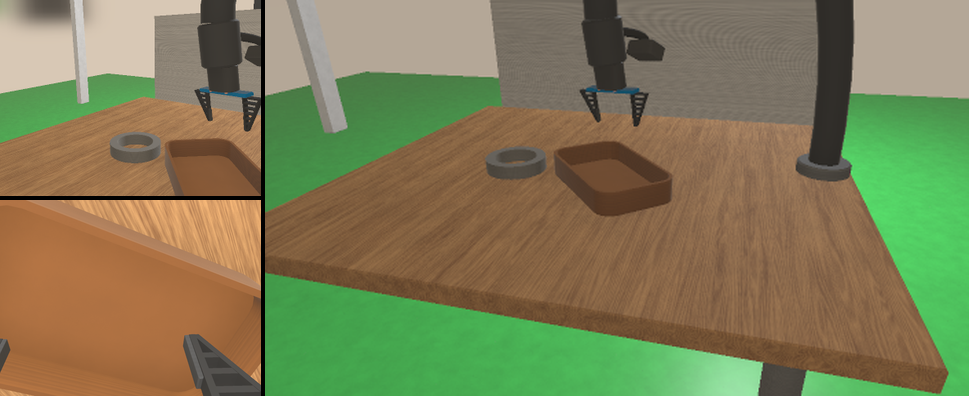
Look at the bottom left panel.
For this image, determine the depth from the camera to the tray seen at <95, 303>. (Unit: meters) Roughly 0.210 meters
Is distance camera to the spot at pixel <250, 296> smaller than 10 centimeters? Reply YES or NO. NO
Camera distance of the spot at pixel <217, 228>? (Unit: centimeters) Roughly 20.0 centimeters
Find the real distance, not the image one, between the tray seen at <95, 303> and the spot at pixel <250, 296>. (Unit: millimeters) Roughly 126 millimeters
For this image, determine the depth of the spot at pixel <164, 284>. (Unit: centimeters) Roughly 21.1 centimeters
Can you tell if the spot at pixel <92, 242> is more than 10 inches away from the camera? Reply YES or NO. NO
